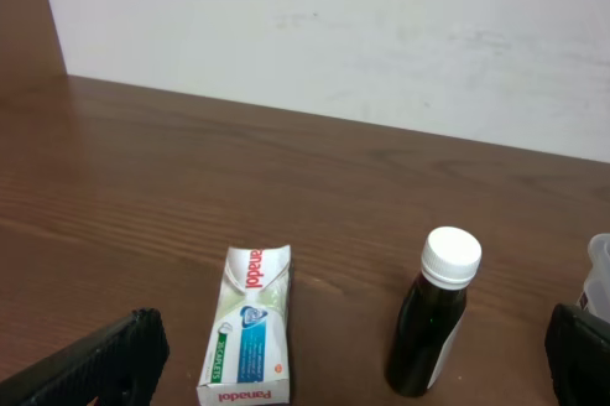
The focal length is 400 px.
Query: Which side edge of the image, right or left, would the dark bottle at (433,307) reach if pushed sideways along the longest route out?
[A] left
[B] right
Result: [A]
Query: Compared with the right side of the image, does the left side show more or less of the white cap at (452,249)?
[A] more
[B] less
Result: [B]
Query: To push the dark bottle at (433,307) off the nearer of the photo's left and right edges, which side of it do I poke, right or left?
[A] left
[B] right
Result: [A]
